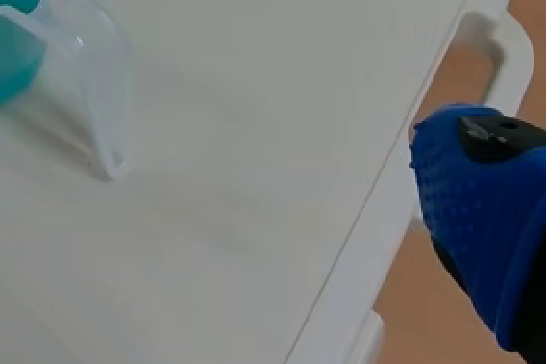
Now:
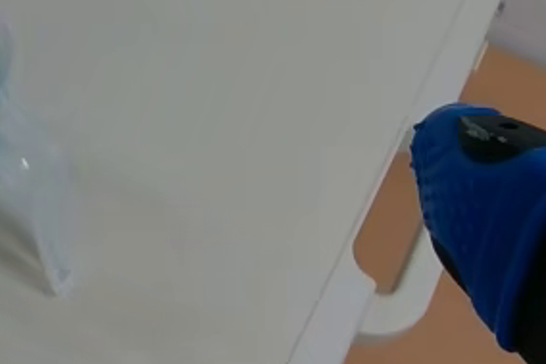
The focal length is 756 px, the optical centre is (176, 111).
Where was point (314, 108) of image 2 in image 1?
[365, 0]
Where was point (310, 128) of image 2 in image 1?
[362, 19]
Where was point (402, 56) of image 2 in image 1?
out of view
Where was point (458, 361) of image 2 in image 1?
hidden
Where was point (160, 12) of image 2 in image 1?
out of view
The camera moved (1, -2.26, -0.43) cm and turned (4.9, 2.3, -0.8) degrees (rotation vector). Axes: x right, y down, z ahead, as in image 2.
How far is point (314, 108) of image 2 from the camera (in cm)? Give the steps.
Match in image 1: (365, 0)
Lens distortion: small
With the camera's turn undone = (365, 0) rotated by (-4.9, -2.3, 0.8) degrees = (333, 68)
Shift in y = 68 − 108 = -40 px
Pixels from centre = 68 − 111 = -43 px
Depth = (focal length × move down − pixels from centre × move ahead) / shift = (756 × (-2.26) − (-43) × (-0.43)) / (-40) = (-1708.56 − 18.49) / (-40) = -1727.05 / (-40) = 43.2 cm
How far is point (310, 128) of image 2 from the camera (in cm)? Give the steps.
Match in image 1: (362, 19)
Lens distortion: small
With the camera's turn undone = (362, 19) rotated by (-4.9, -2.3, 0.8) degrees = (330, 87)
Shift in y = 87 − 128 = -41 px
Pixels from centre = 87 − 111 = -24 px
Depth = (focal length × move down − pixels from centre × move ahead) / shift = (756 × (-2.26) − (-24) × (-0.43)) / (-41) = (-1708.56 − 10.32) / (-41) = -1718.88 / (-41) = 41.9 cm
